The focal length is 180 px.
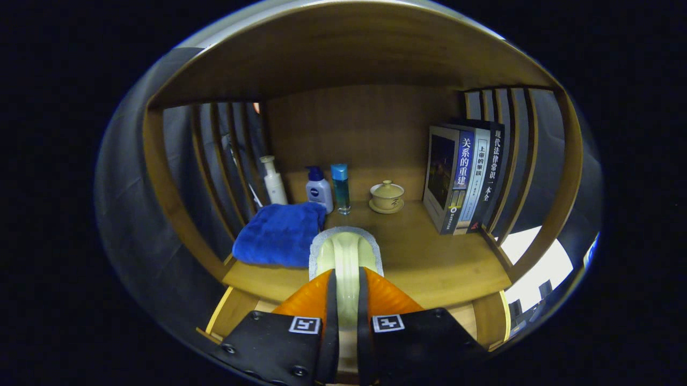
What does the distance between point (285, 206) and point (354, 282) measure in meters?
0.346

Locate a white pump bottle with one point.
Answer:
(273, 181)

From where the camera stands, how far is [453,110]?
34.4 centimetres

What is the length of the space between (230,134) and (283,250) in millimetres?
297

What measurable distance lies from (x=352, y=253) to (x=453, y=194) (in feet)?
0.835

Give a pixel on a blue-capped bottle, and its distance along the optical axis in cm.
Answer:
(340,188), 42.5 cm

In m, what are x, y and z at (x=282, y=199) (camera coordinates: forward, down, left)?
(0.455, -0.003, 0.177)

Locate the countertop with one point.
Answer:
[440,258]

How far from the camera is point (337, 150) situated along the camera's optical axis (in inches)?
17.92

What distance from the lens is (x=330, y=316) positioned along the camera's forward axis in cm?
6.9

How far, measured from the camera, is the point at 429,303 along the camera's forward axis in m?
0.199

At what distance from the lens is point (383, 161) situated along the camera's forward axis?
45.4 cm

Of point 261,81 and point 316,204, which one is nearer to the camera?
point 261,81

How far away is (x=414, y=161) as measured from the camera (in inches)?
17.32

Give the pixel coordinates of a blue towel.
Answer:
(279, 234)

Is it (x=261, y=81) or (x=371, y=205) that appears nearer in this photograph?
(x=261, y=81)

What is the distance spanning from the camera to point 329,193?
445mm

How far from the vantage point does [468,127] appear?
22.7 cm

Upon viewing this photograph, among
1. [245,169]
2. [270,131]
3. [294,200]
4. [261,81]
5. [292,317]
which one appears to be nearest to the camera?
[292,317]

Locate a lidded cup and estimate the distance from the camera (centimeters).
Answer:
[386,196], 40.6 centimeters

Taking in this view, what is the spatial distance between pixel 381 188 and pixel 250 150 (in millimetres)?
345

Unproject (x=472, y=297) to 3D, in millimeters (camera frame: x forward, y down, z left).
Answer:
(181, 178, -198)

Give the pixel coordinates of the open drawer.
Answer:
(230, 313)
